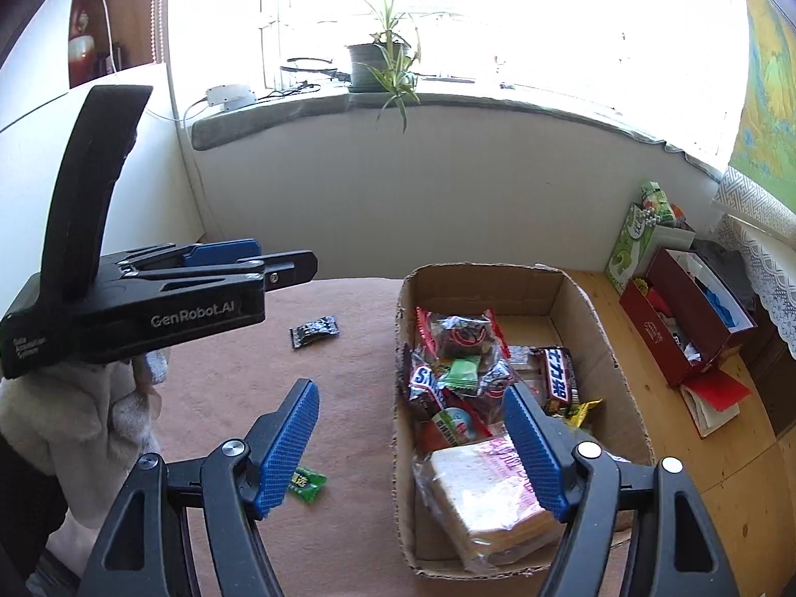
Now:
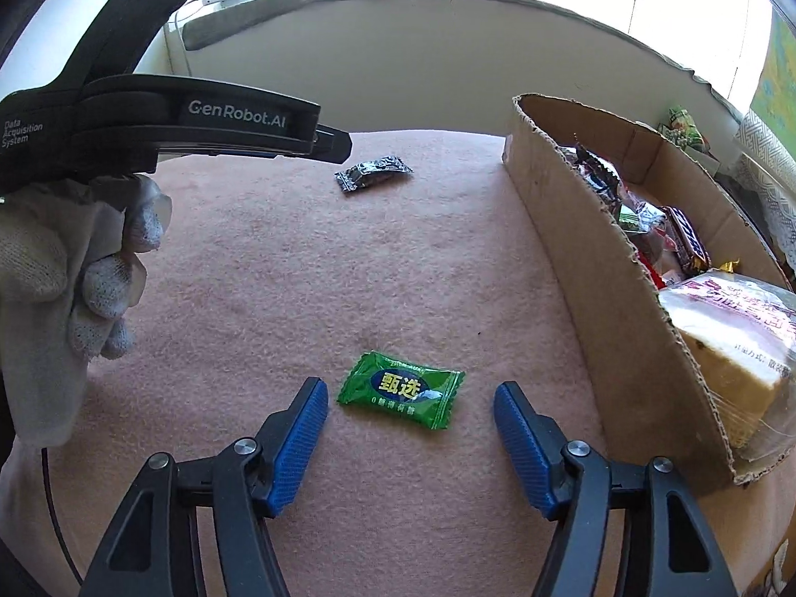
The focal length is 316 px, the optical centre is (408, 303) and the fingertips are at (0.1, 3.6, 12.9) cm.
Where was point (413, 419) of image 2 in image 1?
[301, 496]
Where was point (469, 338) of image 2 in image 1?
[341, 458]
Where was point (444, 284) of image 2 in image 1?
[336, 424]
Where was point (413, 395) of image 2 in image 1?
[302, 485]
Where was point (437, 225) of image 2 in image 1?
[343, 380]
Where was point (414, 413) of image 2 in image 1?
[301, 493]
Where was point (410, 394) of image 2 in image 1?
[301, 484]
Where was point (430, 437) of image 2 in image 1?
[309, 506]
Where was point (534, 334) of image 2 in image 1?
[381, 460]
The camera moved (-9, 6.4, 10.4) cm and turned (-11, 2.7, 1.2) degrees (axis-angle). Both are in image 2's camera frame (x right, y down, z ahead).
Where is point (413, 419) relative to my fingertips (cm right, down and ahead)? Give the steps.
Match in image 1: (301, 496)
Lens distortion: too large to triangulate
Depth by eye ≈ 11.1 cm
Right of the camera ≈ 0.2 cm
Down from the camera ≈ 4.3 cm
Offset = (right, down, depth) − fingertips = (0.2, 4.3, 11.1) − (0.1, 3.6, 12.9) = (0.1, 0.7, -1.8) cm
Between the fingers? yes
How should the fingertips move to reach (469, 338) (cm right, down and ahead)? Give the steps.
Match in image 1: (341, 458)
Lens distortion: too large to triangulate
Depth by eye ≈ 13.8 cm
Right of the camera = (x − centre x) × depth / focal length = (469 − 408) × 13.8 / 316 = 2.7 cm
Down from the camera = (y − centre y) × depth / focal length = (338 − 303) × 13.8 / 316 = 1.5 cm
Offset = (right, down, depth) − fingertips = (2.7, 1.5, 13.8) − (0.1, 3.6, 12.9) = (2.6, -2.1, 0.9) cm
Between the fingers? no
